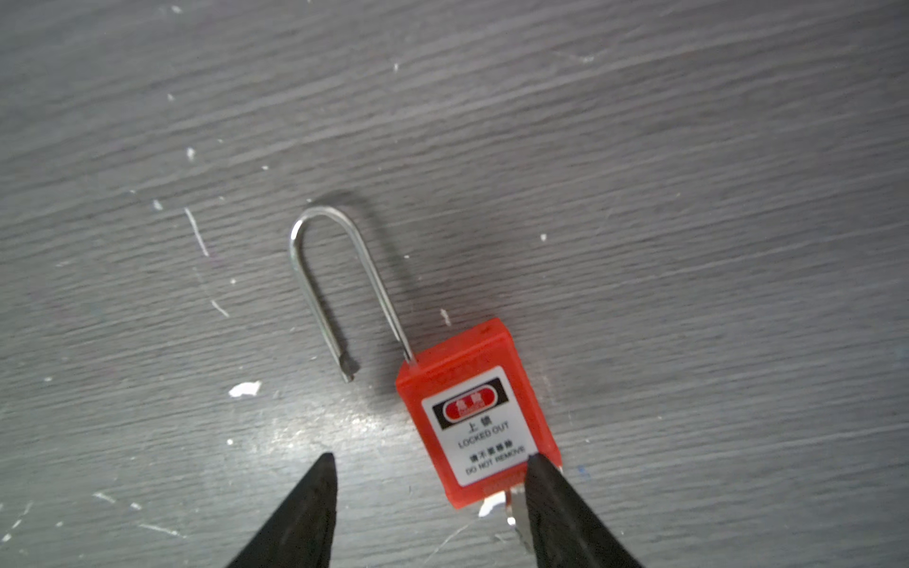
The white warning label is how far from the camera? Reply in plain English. 9.9 centimeters from the camera.
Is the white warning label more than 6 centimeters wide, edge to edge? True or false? false
